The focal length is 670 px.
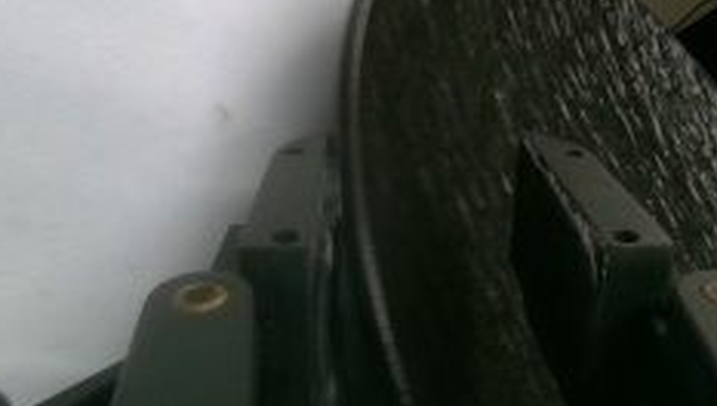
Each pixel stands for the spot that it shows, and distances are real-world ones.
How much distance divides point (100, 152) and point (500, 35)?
0.103 m

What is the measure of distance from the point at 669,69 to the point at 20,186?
0.199 m

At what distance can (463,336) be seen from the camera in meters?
0.094

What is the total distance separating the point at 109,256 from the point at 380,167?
0.038 meters

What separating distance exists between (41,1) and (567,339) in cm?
8.7

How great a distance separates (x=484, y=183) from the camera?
0.122 meters

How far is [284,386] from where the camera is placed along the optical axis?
0.233 ft

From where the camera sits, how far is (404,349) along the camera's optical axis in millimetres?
78

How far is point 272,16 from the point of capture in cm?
12.9

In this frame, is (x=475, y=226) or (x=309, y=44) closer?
(x=475, y=226)

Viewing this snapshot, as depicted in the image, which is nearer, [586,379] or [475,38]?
[586,379]

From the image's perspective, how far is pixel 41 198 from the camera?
0.282 feet

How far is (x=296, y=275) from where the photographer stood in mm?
69

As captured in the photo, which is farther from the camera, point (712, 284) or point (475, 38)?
point (475, 38)

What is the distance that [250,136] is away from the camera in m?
0.113

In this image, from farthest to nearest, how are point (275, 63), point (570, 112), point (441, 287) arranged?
1. point (570, 112)
2. point (275, 63)
3. point (441, 287)

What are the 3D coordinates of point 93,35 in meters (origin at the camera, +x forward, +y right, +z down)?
(0.101, -0.041, -0.026)

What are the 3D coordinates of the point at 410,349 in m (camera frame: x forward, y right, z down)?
(0.081, 0.006, 0.017)

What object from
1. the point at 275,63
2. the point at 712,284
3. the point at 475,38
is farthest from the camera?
the point at 475,38

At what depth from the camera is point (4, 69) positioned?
89 mm

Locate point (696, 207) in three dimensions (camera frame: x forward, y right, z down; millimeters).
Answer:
(199, 101, 1)

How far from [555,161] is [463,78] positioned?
50 millimetres
